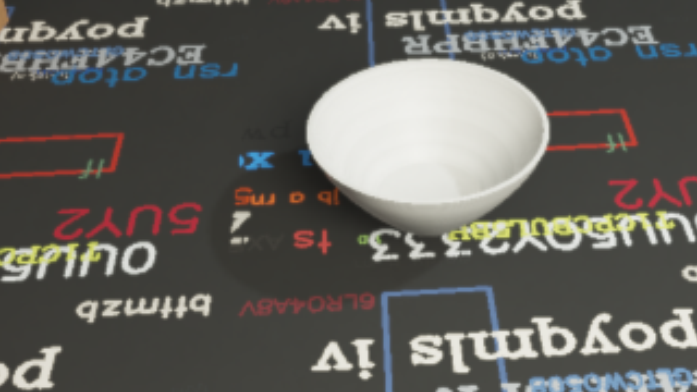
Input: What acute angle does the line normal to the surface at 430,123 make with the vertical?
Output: 53 degrees
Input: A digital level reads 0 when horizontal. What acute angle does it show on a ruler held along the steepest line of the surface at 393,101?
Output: 58 degrees
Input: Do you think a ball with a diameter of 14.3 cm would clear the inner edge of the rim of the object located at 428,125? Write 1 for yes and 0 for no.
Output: 0
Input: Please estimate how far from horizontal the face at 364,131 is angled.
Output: 55 degrees
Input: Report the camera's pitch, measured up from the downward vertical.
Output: 50 degrees
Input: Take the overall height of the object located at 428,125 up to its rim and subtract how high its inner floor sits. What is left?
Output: 3.2 cm
